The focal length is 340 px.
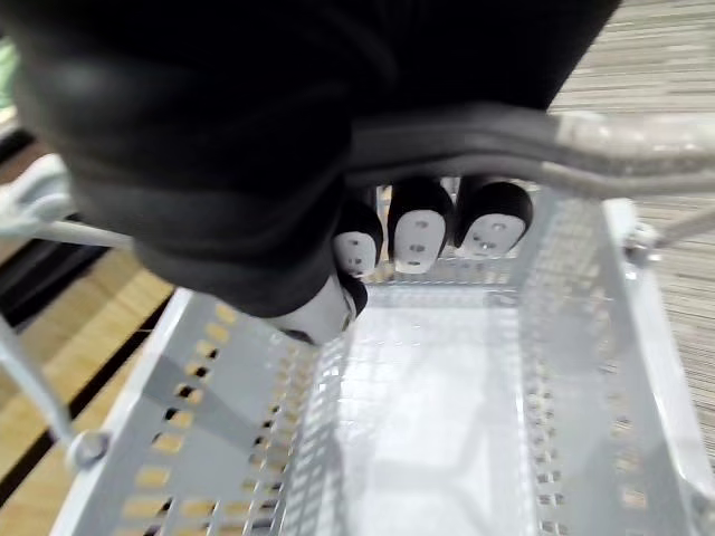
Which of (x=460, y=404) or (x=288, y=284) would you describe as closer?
(x=288, y=284)

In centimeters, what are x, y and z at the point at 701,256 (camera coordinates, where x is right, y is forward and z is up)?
(31.2, 29.3, 2.2)

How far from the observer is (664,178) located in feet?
0.223

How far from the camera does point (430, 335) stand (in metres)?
0.351

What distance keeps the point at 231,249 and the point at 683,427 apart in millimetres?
166

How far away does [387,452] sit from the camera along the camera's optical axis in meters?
0.301

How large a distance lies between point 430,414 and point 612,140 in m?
0.289

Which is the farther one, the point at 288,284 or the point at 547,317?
the point at 547,317

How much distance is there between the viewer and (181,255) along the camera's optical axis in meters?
0.063

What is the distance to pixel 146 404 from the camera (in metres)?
0.173

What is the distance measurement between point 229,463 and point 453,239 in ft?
0.730

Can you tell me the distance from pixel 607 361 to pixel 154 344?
0.240m

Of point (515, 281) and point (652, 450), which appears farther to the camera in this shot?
point (515, 281)

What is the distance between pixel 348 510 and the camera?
281 mm

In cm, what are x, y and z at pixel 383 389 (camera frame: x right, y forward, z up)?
(3.5, 33.2, -10.6)

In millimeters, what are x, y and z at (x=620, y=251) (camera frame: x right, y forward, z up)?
(133, 165, 14)

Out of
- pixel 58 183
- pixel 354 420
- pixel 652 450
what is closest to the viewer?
pixel 58 183

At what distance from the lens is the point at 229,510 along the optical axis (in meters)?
0.229

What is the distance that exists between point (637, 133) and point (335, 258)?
0.073 meters

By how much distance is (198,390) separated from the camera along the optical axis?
208mm

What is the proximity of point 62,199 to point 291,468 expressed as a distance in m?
0.286

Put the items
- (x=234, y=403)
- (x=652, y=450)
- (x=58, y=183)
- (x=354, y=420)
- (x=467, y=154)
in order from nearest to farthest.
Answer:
(x=467, y=154) → (x=58, y=183) → (x=652, y=450) → (x=234, y=403) → (x=354, y=420)

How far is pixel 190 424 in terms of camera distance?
0.201 m
